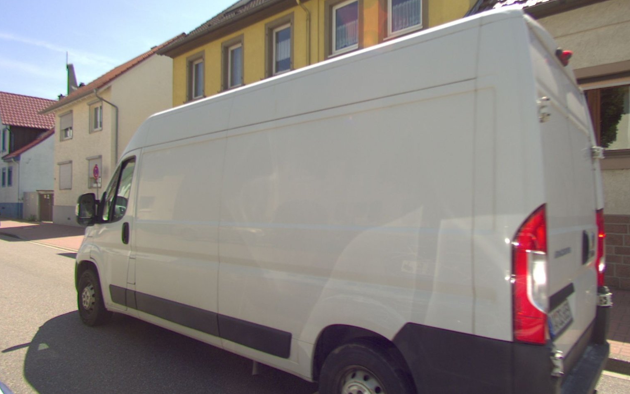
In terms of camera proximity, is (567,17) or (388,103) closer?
(567,17)

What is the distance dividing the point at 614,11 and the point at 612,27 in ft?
0.21

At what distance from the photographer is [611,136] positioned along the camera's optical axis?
1.58 meters

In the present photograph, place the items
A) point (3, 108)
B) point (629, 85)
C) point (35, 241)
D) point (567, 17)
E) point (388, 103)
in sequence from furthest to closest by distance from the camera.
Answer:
point (3, 108) → point (35, 241) → point (388, 103) → point (567, 17) → point (629, 85)

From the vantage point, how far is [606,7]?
165 centimetres

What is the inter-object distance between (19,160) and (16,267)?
2501 cm

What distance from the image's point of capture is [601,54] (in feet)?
5.33

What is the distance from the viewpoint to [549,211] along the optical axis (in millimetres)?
1703

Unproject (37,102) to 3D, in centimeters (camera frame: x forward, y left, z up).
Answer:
(3532, 2328, 772)

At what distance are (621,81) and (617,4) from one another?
12.9 inches

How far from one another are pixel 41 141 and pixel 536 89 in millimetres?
36260

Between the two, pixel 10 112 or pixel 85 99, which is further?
pixel 10 112

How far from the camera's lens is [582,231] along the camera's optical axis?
1611 millimetres

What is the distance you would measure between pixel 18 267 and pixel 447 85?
10.9 meters

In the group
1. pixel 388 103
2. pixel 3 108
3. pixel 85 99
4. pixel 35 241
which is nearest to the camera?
pixel 388 103

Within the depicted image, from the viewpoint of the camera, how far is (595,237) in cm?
157

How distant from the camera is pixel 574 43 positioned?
1.70 metres

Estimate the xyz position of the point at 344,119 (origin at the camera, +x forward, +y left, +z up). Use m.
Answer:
(2.51, -0.18, 0.46)

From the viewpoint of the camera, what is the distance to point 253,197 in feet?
9.76

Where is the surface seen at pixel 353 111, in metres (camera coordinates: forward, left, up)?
(2.48, -0.24, 0.50)

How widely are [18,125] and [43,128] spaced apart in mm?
1626

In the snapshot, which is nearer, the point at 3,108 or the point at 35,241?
the point at 35,241

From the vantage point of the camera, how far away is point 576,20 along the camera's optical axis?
1.73 m
